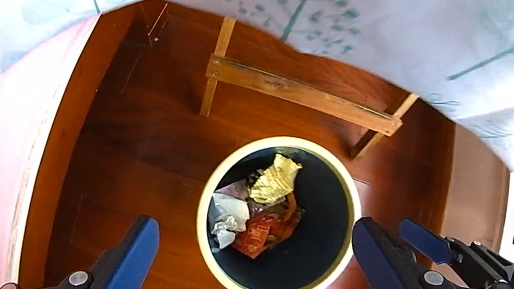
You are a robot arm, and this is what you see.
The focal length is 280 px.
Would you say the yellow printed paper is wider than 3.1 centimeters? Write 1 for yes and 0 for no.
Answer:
1
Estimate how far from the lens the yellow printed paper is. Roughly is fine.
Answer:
48 centimeters.
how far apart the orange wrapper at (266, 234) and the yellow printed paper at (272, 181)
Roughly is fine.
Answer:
12 centimeters.
